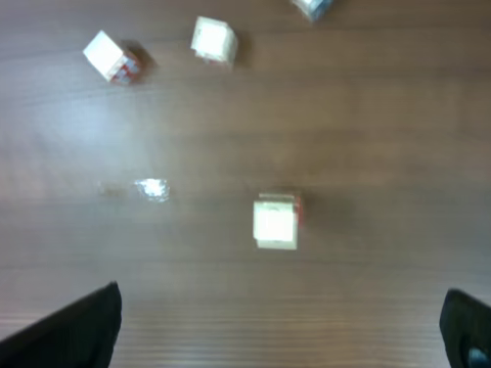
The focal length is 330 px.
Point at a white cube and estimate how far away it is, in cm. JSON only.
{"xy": [215, 42], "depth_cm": 30.7}
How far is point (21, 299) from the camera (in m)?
0.380
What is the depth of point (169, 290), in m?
0.364
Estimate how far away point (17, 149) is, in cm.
36.4
